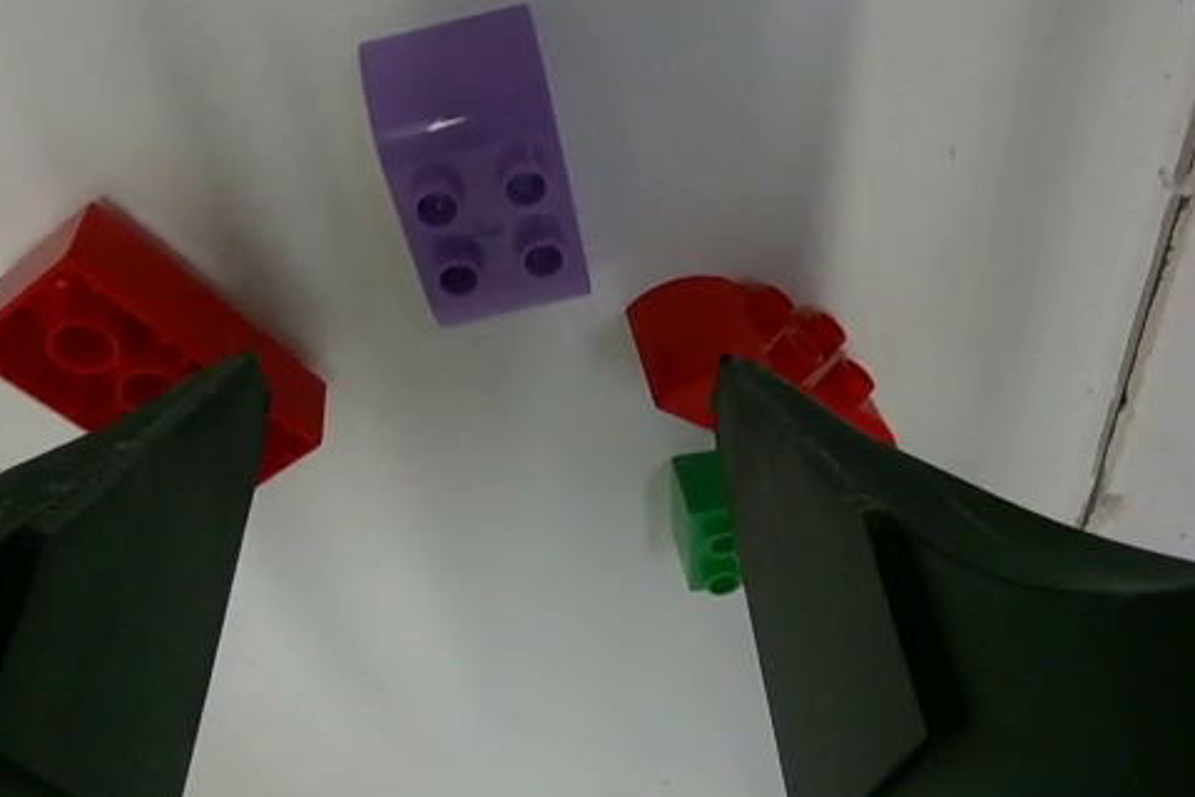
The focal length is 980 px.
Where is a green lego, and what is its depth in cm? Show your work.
Position in the image: (705, 534)
Edge pixels: (690, 454), (715, 593)
Size in the image = sqrt((715 - 690)**2 + (593 - 454)**2) = 141 px
Real size ~ 3.6 cm
Distance = focal length * real size / size in the image = 980 * 3.6 / 141 = 25.0 cm
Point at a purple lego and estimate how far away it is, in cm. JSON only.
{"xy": [456, 90], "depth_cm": 16.8}
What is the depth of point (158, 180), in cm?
18.8
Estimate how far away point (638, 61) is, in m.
0.184
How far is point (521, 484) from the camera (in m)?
0.248
